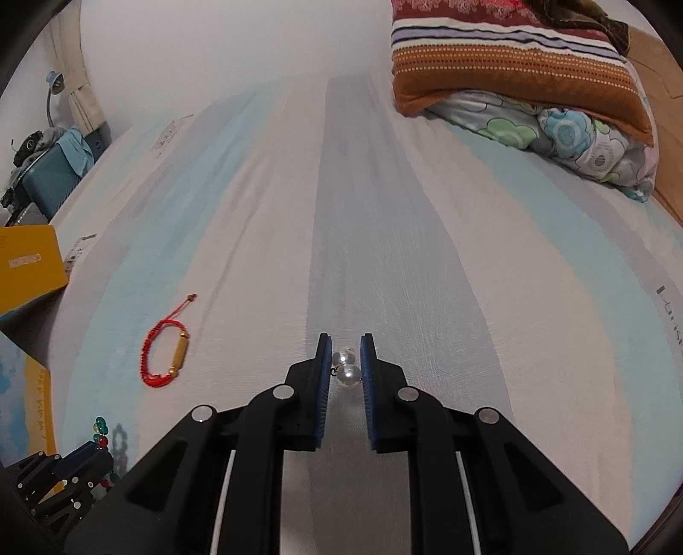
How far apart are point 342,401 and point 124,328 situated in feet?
0.815

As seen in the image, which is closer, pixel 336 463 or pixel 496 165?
pixel 336 463

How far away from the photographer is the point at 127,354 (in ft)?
0.618

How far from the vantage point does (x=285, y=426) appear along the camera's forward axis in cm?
6.5

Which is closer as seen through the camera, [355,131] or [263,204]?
[263,204]

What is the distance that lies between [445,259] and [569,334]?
151mm

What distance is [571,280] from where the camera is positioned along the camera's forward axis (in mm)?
221

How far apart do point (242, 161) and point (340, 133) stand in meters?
0.205

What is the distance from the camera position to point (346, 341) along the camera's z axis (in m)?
0.199

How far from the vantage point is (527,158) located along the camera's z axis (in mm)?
438

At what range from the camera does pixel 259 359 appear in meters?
0.191

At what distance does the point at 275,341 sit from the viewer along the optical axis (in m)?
0.201

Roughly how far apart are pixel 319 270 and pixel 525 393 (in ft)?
0.699

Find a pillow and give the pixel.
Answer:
(534, 86)

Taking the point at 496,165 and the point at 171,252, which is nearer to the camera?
the point at 171,252

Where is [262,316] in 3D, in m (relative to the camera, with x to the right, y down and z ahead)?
(-0.075, 0.033, 0.217)

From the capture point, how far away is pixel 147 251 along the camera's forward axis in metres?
0.291

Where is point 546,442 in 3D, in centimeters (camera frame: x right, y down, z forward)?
(15.2, 12.6, 12.9)
